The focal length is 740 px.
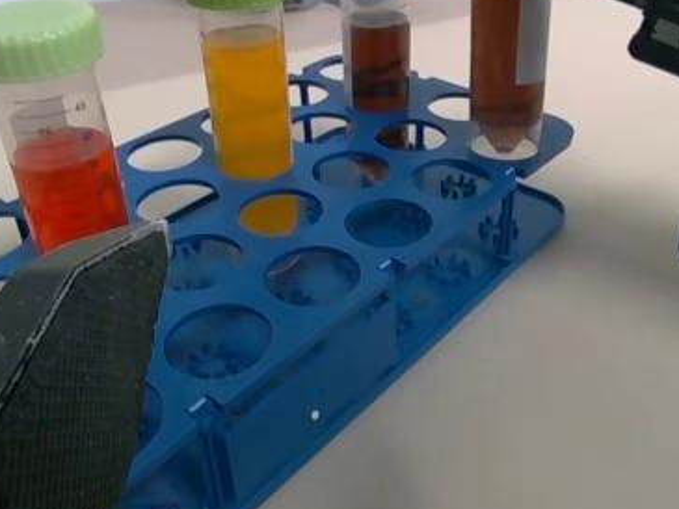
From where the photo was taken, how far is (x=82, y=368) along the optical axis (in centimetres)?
7.5

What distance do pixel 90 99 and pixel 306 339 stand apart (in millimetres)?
103

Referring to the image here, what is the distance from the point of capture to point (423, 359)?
0.249 meters

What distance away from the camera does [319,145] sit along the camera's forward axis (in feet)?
0.999

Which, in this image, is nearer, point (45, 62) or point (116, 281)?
point (116, 281)

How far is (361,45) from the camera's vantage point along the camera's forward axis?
31.8cm

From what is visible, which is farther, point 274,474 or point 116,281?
point 274,474

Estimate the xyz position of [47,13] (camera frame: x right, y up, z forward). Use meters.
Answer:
(-0.088, 0.073, 0.220)

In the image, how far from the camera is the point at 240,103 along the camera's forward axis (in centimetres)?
27.9

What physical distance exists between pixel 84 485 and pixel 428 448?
0.516ft

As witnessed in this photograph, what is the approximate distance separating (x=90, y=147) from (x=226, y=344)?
8.1cm

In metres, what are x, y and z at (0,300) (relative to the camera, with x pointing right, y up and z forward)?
(-0.033, -0.004, 0.074)

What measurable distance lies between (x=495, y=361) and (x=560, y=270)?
57 mm

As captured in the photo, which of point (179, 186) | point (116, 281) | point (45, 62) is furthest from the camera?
point (179, 186)

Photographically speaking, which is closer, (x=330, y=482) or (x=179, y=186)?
(x=330, y=482)

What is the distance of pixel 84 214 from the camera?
24.9 cm

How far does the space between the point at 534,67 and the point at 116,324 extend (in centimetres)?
23.3

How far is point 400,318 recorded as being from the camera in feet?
0.864

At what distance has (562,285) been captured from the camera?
274 millimetres

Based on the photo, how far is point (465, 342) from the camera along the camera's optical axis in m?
0.254

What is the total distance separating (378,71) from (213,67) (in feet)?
0.261

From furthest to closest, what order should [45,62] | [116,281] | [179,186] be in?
[179,186]
[45,62]
[116,281]

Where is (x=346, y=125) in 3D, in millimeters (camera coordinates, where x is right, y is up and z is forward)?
(4, 57, 324)
